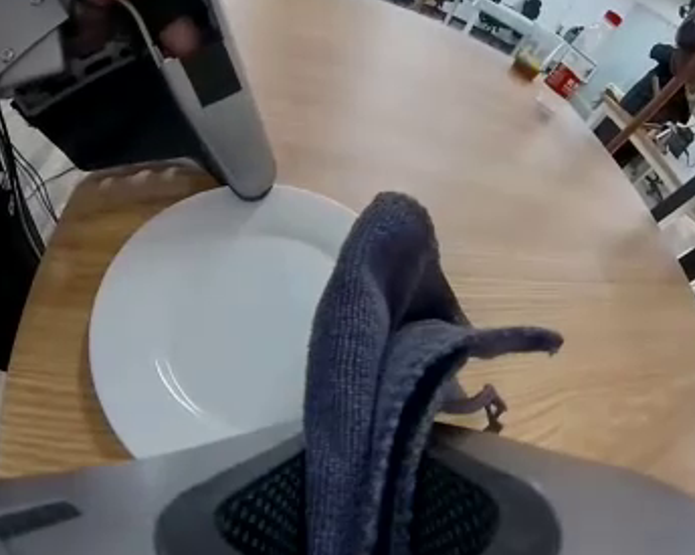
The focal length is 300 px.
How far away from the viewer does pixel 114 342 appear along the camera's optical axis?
0.105 m

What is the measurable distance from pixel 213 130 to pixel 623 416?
316mm

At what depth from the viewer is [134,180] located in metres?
0.149

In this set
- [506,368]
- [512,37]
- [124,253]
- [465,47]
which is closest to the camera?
[124,253]

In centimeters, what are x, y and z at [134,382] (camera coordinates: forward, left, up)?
(10.2, 8.2, -4.1)

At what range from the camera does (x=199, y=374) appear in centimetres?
11.4

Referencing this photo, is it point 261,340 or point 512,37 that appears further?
point 512,37

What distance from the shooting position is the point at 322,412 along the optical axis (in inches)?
3.16

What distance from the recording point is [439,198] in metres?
0.218

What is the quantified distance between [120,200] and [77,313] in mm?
65

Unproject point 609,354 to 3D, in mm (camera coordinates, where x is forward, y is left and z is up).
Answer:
(196, -209, -64)

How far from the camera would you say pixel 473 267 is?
0.193 metres

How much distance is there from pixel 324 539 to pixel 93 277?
0.141m

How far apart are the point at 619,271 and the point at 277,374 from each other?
1.155 ft

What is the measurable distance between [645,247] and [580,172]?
14.5cm

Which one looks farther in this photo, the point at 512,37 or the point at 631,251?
the point at 512,37

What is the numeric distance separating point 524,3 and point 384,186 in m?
6.187

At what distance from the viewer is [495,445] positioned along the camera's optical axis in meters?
0.076

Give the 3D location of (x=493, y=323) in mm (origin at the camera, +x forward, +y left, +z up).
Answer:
(175, -90, -29)

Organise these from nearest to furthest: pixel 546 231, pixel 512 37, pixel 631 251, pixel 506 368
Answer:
pixel 506 368 < pixel 546 231 < pixel 631 251 < pixel 512 37

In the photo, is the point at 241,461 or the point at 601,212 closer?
the point at 241,461

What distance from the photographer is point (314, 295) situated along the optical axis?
0.480 feet

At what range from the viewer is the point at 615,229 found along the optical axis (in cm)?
31.1
